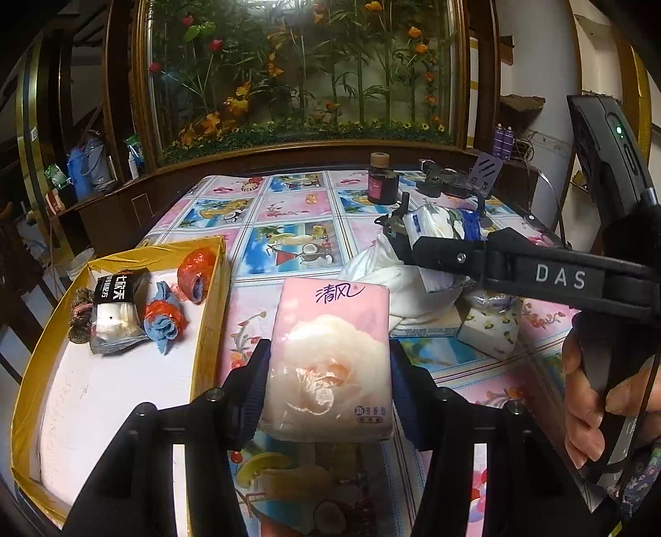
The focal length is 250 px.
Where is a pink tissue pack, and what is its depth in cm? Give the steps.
Location: (328, 355)
Edges: (270, 358), (390, 364)
Size in the image = sqrt((390 - 270)^2 + (364 - 358)^2) = 120 px
Physical size: about 5.2 cm
Distance from the camera = focal length * physical size / size in the image = 250 * 5.2 / 120 = 10.8 cm
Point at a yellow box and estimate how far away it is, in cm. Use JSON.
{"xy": [207, 314], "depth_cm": 19.1}
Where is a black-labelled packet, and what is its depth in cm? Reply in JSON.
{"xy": [115, 309], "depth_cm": 18.6}
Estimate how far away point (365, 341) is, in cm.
10.9
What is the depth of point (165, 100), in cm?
95.3
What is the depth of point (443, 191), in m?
0.505
